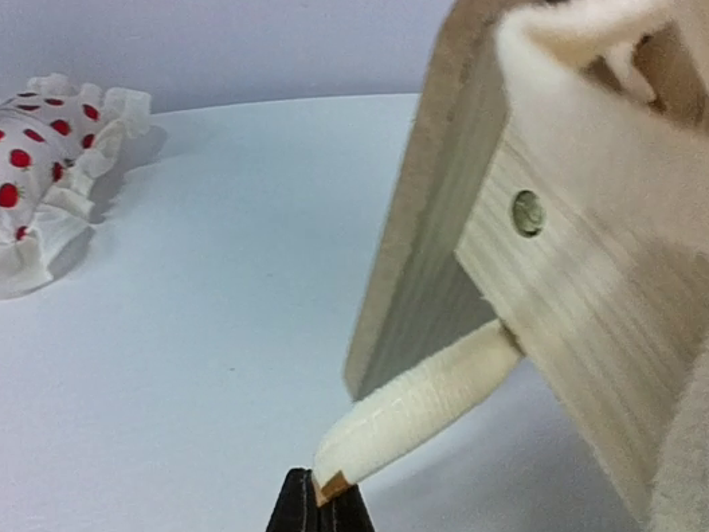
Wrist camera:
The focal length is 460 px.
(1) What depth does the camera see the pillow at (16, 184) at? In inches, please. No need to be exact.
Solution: 9 inches or so.
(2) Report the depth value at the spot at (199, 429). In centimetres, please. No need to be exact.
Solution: Depth: 19 centimetres.
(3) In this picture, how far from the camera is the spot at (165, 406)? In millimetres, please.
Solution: Somewhere near 192 millimetres.
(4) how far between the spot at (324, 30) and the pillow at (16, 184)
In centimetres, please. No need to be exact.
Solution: I'd say 42 centimetres.
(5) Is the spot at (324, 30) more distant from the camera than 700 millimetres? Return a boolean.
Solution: false
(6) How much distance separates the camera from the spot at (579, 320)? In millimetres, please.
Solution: It's about 80 millimetres away.
